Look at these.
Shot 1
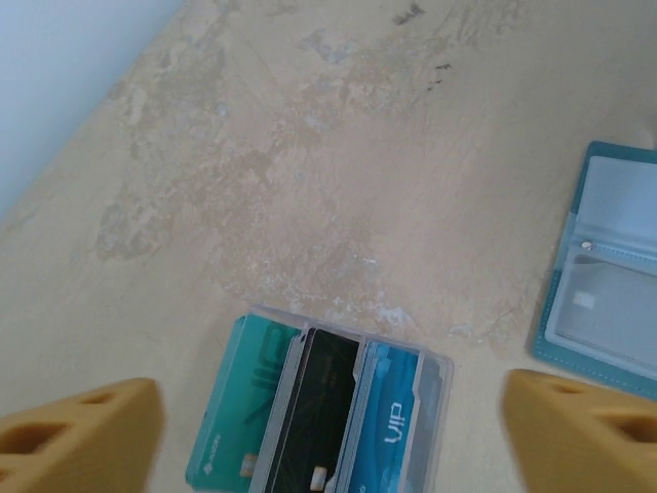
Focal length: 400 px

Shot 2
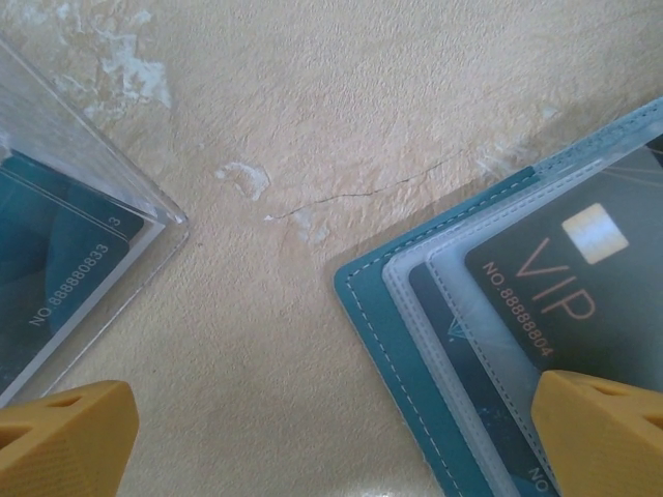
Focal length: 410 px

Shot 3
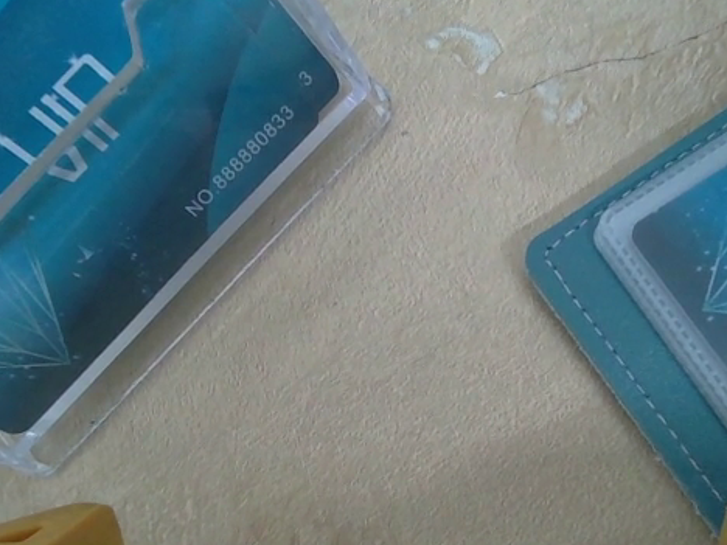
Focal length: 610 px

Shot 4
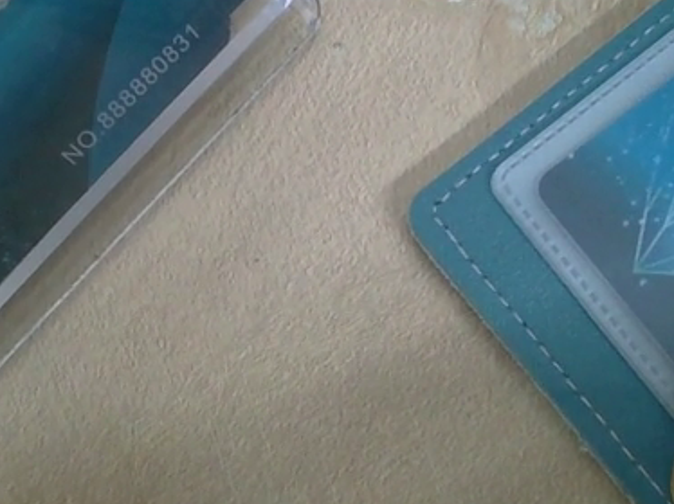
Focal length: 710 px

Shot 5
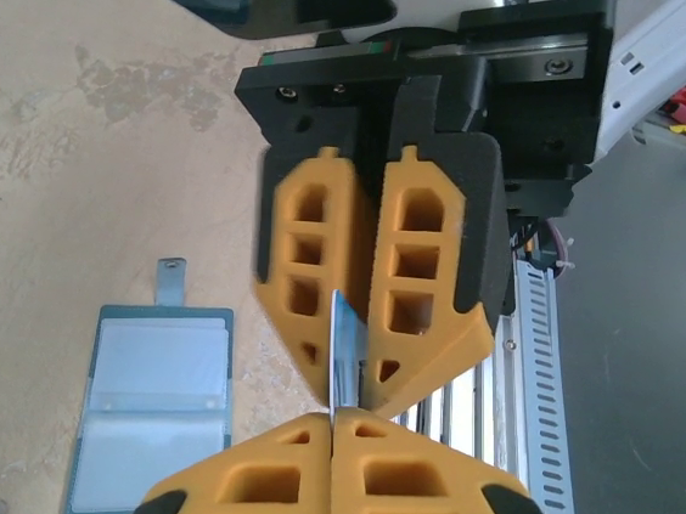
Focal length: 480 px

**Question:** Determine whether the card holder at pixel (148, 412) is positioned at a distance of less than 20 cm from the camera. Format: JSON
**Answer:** {"value": false}

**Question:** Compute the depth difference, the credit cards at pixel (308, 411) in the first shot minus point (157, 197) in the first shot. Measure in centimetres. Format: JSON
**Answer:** {"value_cm": -15.8}

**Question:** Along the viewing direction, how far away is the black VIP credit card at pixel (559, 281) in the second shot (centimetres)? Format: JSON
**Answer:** {"value_cm": 8.9}

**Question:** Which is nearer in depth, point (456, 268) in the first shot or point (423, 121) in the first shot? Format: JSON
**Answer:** {"value": "point (456, 268) in the first shot"}

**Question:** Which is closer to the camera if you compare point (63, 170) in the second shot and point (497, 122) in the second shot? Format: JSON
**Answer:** {"value": "point (63, 170) in the second shot"}

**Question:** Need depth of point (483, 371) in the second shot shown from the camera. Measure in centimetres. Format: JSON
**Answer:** {"value_cm": 9.5}

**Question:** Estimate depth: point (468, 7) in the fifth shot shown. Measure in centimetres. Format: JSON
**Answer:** {"value_cm": 11.5}

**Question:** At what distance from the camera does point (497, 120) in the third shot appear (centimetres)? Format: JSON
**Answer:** {"value_cm": 12.1}

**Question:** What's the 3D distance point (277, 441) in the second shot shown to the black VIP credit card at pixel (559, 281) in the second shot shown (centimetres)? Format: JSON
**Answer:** {"value_cm": 8.1}

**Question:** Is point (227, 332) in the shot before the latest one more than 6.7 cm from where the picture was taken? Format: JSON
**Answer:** {"value": true}

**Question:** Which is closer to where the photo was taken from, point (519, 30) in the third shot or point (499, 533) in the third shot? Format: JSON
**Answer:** {"value": "point (499, 533) in the third shot"}

